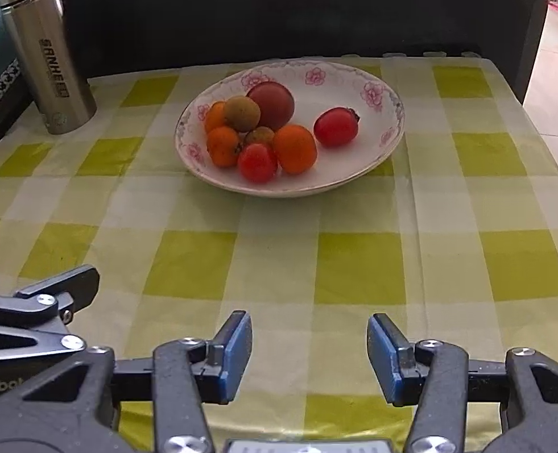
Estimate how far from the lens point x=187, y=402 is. about 6.9 cm
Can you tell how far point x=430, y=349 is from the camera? about 9.8 cm
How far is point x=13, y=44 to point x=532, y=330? about 49.6 cm
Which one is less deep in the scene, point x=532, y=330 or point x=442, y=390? point x=442, y=390
